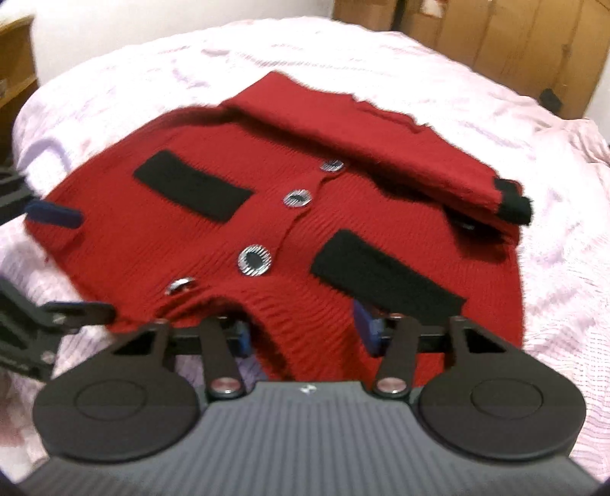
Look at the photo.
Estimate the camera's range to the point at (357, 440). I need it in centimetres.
approx. 4.1 centimetres

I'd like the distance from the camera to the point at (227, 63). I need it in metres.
approx. 0.498 metres

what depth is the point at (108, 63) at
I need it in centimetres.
approx. 51.2 centimetres

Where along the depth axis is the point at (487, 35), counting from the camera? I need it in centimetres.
approx. 167.4 centimetres

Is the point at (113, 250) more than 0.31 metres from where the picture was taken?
no

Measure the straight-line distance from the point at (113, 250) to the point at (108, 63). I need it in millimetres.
approx. 690 millimetres

